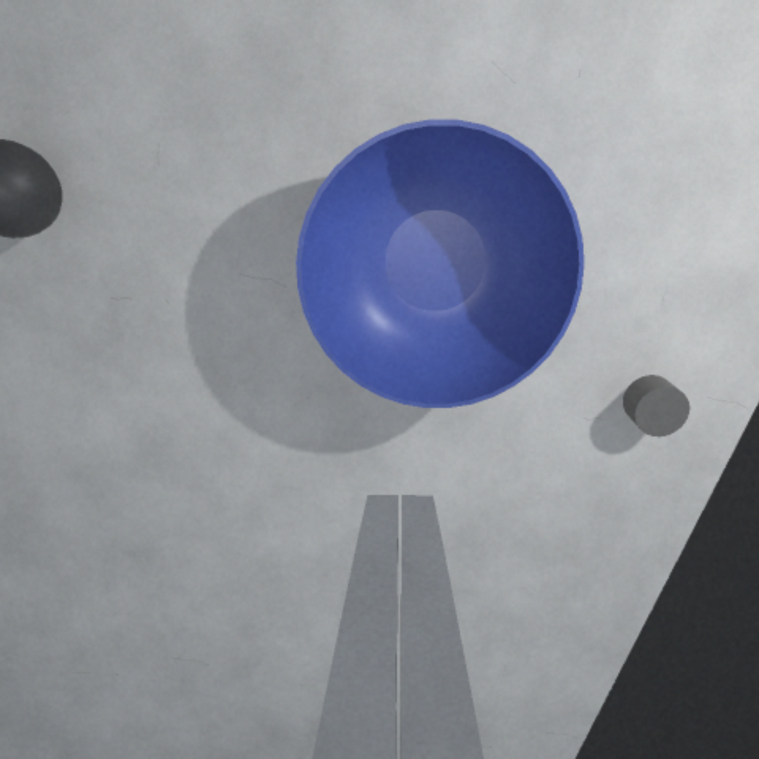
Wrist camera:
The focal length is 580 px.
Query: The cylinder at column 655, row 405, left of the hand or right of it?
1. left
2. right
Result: 2. right
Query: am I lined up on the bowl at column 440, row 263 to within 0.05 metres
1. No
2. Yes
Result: 2. Yes
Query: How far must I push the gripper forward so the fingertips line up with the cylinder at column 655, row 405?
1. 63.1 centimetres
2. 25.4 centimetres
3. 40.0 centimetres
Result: 2. 25.4 centimetres
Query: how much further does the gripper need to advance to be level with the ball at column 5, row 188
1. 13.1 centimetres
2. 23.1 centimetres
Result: 2. 23.1 centimetres
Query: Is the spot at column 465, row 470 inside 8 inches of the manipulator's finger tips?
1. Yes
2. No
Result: 2. No
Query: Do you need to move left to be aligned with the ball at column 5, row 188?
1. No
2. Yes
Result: 2. Yes
